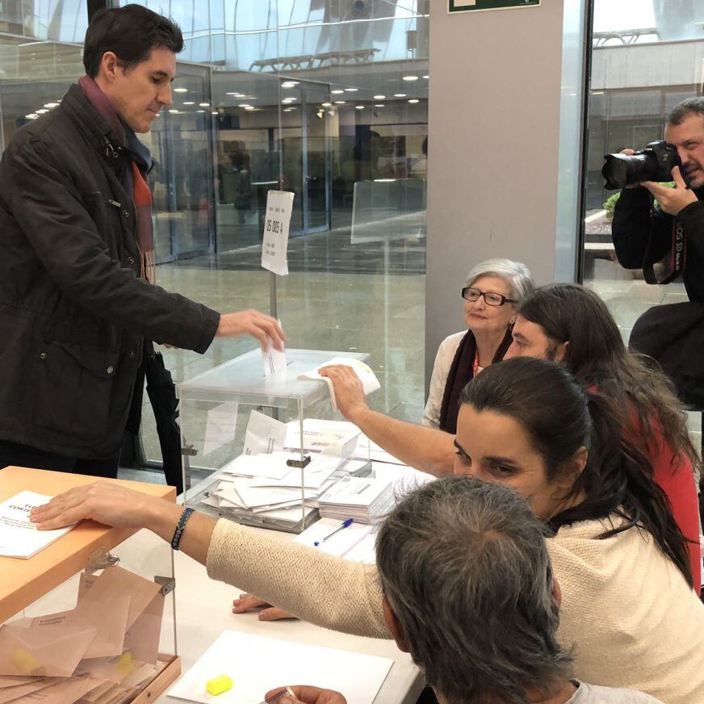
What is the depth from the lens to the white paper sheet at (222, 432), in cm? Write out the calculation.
Opposite edges: (236, 402), (203, 455)
Actual size across the view ≈ 14.6 cm
Apparent size = √((236 - 203)² + (455 - 402)²) = 62 px
Focal length ≈ 870 px
Depth = focal length · actual size / apparent size = 870 · 14.6 / 62 = 204.9 cm
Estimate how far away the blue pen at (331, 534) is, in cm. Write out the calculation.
Opposite edges: (313, 545), (352, 519)
Actual size across the view ≈ 10.3 cm
Apparent size = √((352 - 313)² + (545 - 519)²) = 47 px
Depth = focal length · actual size / apparent size = 870 · 10.3 / 47 = 190.7 cm
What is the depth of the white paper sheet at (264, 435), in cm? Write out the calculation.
Opposite edges: (254, 410), (254, 455)
Actual size across the view ≈ 10.4 cm
Apparent size = 455 - 410 = 45 px
Depth = focal length · actual size / apparent size = 870 · 10.4 / 45 = 201.1 cm
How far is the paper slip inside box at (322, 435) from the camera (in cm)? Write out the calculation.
Opposite edges: (286, 431), (358, 441)
Actual size across the view ≈ 17.4 cm
Apparent size = √((358 - 286)² + (441 - 431)²) = 73 px
Depth = focal length · actual size / apparent size = 870 · 17.4 / 73 = 207.4 cm
